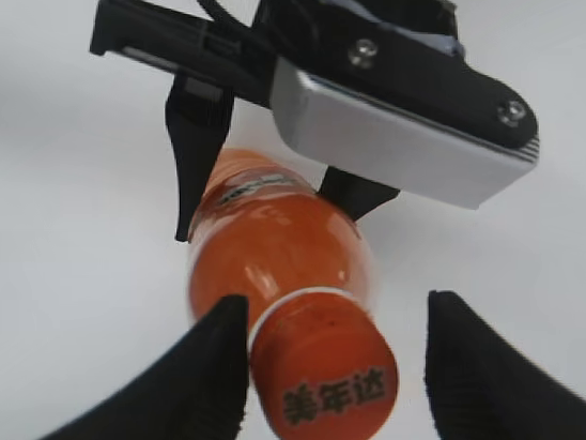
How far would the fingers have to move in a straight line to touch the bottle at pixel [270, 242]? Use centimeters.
Roughly 3.9 cm.
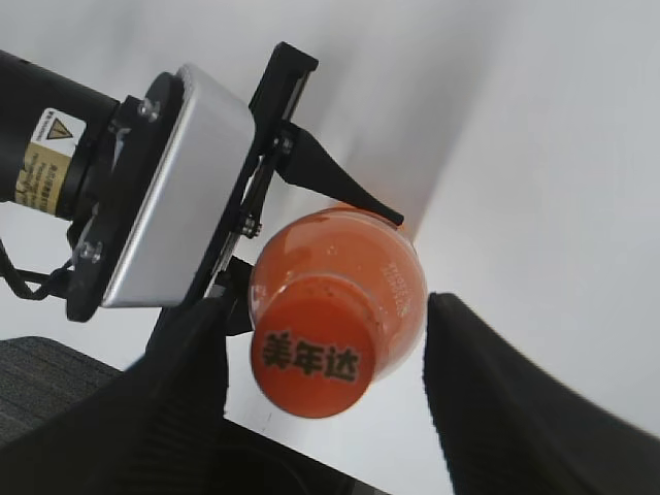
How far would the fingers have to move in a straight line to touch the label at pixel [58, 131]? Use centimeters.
Roughly 13.9 cm.
